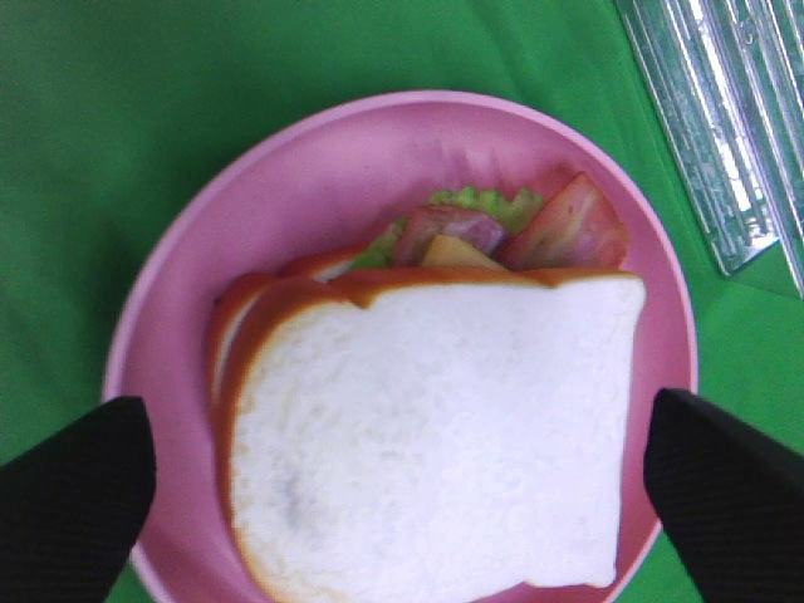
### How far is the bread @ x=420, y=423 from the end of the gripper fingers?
about 5.8 centimeters

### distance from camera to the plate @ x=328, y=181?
about 20.6 centimeters

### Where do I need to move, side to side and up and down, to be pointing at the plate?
2.2 centimeters to the left, then 2.8 centimeters up

